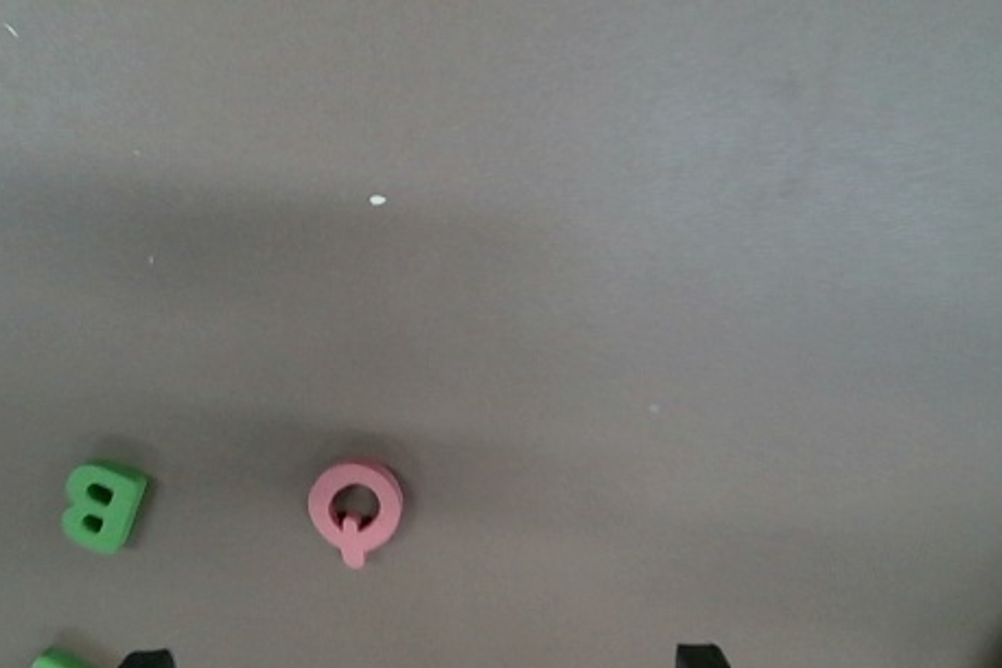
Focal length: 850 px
What width must the gripper clear to close on the green letter located at [106, 491]?
Answer: 2.6cm
Distance of the green letter located at [106, 491] from the lens?
Answer: 30.7cm
